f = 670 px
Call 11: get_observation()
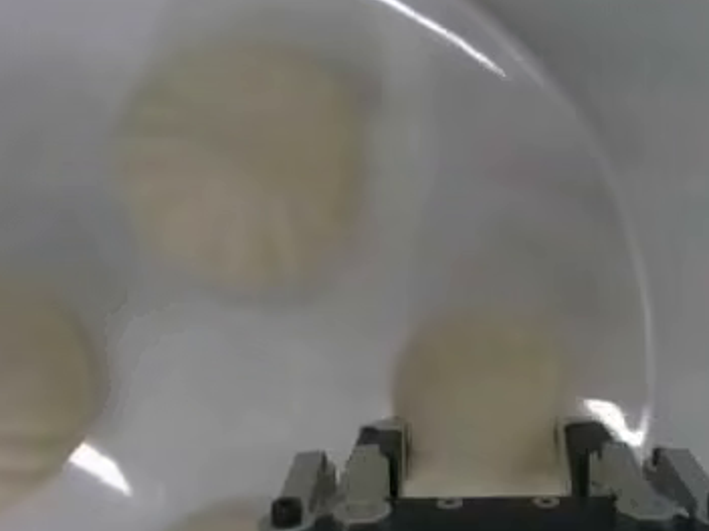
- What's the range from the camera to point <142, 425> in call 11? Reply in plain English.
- 24.7 centimetres.
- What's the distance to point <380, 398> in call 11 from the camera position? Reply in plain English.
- Approximately 25.4 centimetres.
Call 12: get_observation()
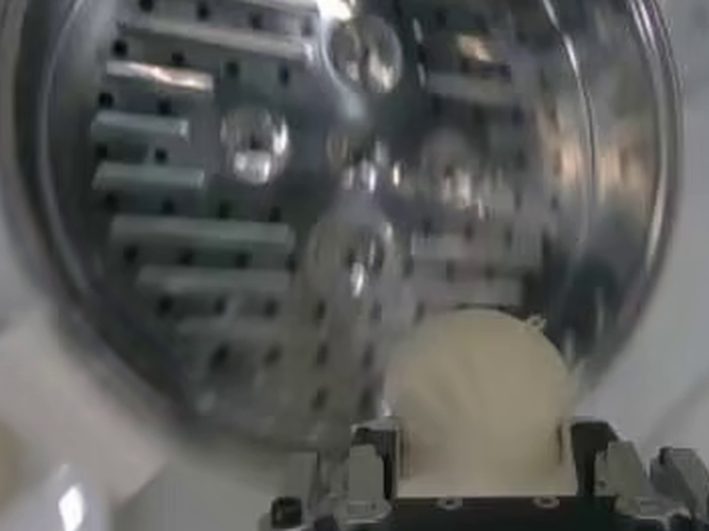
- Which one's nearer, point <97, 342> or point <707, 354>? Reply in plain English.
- Going with point <97, 342>.
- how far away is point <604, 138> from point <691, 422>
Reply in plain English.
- Estimated: 35.8 centimetres.
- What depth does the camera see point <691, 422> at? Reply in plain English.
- The depth is 56.2 centimetres.
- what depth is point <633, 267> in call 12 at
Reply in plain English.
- Maybe 31.8 centimetres.
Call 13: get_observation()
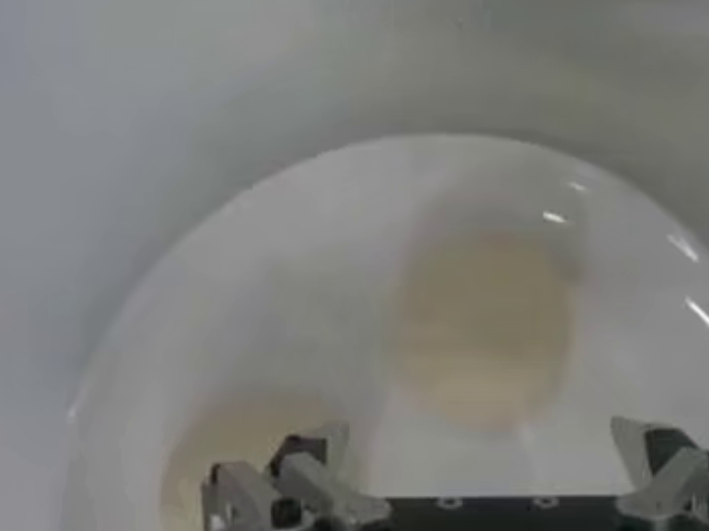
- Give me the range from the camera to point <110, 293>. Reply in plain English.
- 29.4 centimetres.
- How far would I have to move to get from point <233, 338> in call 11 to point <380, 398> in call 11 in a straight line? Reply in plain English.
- The distance is about 5.9 centimetres.
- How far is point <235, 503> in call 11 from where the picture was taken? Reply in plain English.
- 25.1 centimetres or so.
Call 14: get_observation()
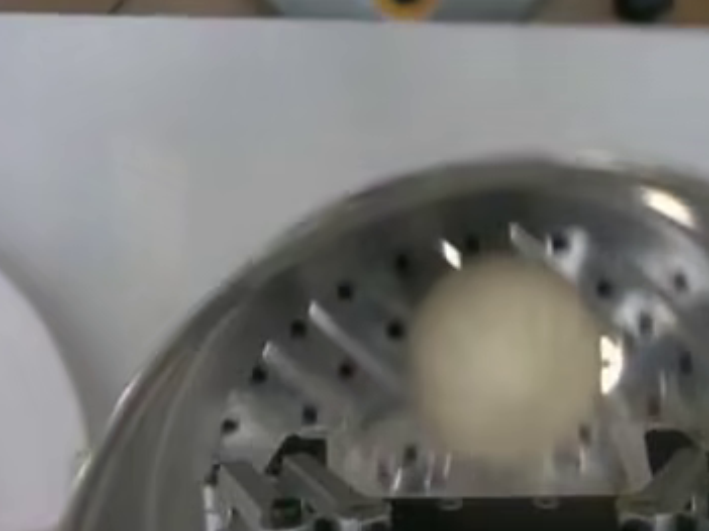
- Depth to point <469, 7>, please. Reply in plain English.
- I'd estimate 87.2 centimetres.
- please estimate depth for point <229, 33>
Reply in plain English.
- That's 39.9 centimetres.
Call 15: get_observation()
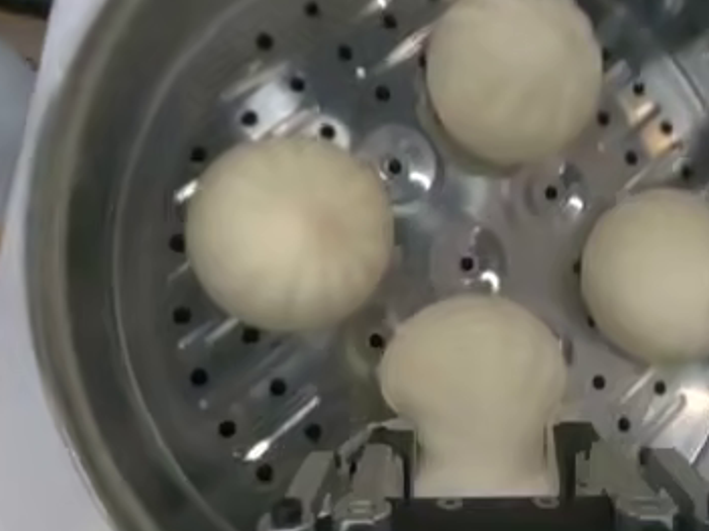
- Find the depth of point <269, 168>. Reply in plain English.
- That's 24.0 centimetres.
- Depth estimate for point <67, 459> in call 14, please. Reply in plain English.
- Maybe 40.8 centimetres.
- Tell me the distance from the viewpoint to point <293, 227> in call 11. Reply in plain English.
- Around 24.3 centimetres.
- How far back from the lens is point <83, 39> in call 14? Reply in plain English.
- I'd say 40.1 centimetres.
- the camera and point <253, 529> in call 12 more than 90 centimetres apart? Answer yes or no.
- no
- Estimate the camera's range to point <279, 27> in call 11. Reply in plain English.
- It's about 23.7 centimetres away.
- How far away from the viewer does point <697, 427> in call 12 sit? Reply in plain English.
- The depth is 55.7 centimetres.
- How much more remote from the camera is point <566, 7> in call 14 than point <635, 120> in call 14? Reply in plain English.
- That's about 71.2 centimetres.
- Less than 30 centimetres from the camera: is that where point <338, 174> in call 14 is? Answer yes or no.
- no
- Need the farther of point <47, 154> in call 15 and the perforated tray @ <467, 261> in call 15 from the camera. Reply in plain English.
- The perforated tray @ <467, 261> in call 15.
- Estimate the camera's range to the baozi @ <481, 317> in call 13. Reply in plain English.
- 28.8 centimetres from the camera.
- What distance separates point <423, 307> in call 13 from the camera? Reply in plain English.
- Somewhere near 28.7 centimetres.
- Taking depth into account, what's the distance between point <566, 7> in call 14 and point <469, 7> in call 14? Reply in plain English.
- Around 33.2 centimetres.
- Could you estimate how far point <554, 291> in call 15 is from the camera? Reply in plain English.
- Around 27.5 centimetres.
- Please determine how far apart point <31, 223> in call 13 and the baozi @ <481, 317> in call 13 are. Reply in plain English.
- About 19.1 centimetres, straight-line.
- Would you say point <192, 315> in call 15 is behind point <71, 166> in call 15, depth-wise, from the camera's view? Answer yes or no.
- yes
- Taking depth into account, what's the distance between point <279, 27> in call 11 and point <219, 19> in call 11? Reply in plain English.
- That's roughly 2.0 centimetres.
